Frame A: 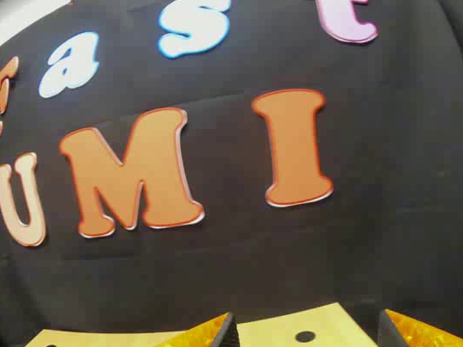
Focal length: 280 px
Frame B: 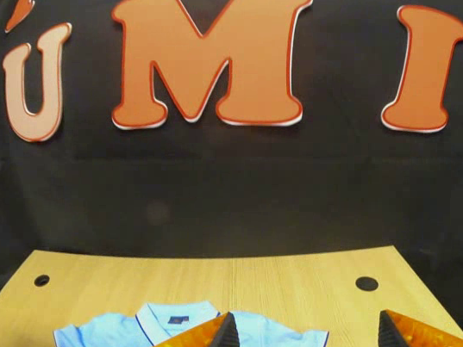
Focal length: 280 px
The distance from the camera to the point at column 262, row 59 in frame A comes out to 61.7 cm.
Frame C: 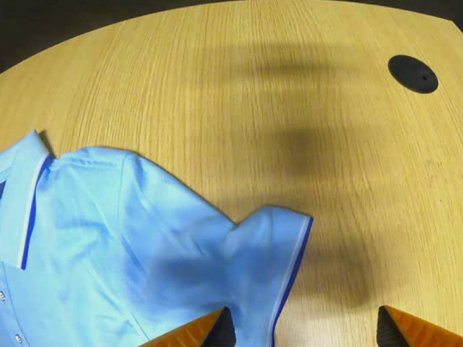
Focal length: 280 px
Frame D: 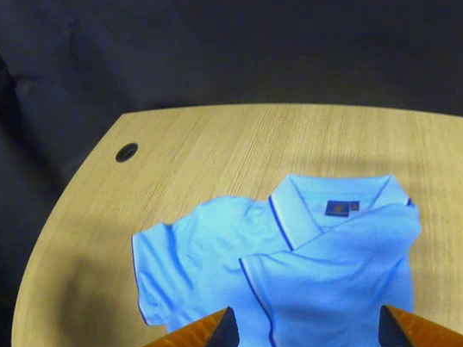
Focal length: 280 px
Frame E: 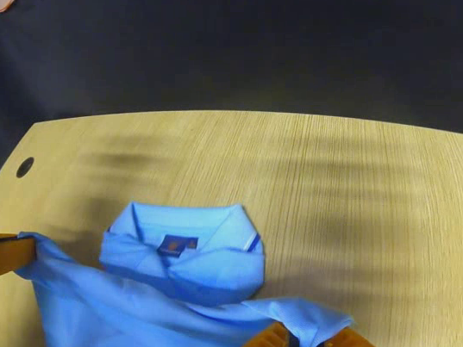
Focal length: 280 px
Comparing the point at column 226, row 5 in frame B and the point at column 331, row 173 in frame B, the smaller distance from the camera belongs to the point at column 226, row 5 in frame B.
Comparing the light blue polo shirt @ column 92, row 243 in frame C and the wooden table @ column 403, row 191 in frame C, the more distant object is the light blue polo shirt.
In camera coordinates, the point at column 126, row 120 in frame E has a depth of 49.8 cm.
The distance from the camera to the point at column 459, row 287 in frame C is 12.4 cm.
